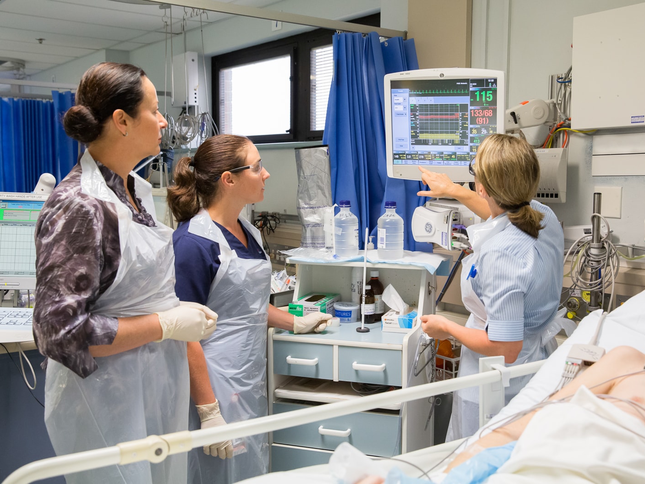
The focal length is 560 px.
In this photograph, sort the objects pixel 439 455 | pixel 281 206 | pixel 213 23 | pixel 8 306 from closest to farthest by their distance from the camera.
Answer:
pixel 439 455 < pixel 8 306 < pixel 281 206 < pixel 213 23

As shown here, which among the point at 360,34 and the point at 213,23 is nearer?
the point at 360,34

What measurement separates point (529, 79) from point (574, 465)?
6.68ft

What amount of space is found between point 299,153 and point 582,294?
53.8 inches

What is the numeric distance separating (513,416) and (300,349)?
977 mm

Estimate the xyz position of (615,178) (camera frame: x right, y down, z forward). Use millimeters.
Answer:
(1225, -265, 2320)

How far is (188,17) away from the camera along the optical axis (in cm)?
450

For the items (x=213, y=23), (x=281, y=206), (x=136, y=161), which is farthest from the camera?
(x=213, y=23)

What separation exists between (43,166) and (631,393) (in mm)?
4397

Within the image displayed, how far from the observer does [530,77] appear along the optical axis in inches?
102

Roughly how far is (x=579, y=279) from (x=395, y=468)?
142cm

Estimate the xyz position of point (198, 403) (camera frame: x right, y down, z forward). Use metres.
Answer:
(-0.37, 0.48, 1.69)

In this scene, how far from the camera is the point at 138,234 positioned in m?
1.36

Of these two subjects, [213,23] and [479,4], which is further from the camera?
[213,23]

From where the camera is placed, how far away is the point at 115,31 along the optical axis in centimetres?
555

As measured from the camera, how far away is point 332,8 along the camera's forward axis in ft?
12.7

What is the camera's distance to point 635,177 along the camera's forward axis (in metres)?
2.26

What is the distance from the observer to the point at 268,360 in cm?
212

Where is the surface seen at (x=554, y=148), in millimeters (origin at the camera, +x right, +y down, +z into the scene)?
(964, -388, 2315)

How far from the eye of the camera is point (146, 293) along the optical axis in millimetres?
1387

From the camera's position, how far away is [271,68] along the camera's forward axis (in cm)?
451

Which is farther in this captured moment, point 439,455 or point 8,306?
point 8,306

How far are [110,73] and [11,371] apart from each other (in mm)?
1454
